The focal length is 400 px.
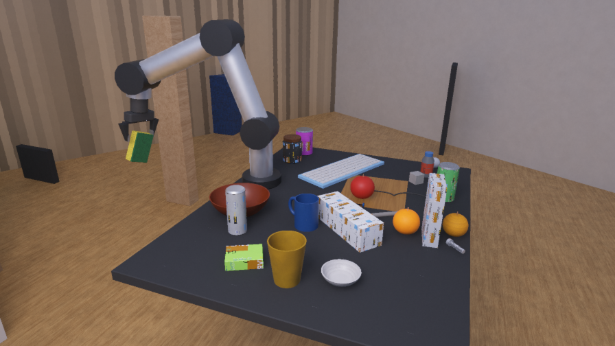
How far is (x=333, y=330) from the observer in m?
0.786

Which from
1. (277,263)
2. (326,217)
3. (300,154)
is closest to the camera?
(277,263)

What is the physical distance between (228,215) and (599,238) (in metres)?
2.380

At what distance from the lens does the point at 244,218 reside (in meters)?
1.096

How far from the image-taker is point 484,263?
213.9 cm

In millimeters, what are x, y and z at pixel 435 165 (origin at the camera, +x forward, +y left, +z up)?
(1587, -508, 29)

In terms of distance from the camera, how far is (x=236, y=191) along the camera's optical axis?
1061mm

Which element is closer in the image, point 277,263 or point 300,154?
point 277,263

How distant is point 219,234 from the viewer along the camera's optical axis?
43.82 inches

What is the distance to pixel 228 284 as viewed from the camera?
912 millimetres

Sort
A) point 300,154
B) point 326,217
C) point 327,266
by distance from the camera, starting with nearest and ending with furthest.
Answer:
point 327,266
point 326,217
point 300,154

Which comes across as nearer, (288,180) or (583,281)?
(288,180)

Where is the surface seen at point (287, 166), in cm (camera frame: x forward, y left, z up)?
(160.2, 8.1, 2.6)

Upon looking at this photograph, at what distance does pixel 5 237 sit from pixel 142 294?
1.090 meters

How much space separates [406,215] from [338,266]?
0.264m

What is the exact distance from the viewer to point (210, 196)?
1204mm

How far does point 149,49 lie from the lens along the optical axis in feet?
7.797

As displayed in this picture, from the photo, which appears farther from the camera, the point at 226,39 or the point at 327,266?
the point at 226,39

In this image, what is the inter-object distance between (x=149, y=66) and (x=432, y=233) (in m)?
1.036

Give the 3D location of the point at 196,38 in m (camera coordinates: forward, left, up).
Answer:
(1.271, 0.352, 0.426)

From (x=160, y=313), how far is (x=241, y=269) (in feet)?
3.312

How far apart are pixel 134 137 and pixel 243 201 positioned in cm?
62.6

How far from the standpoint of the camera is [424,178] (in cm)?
150.4
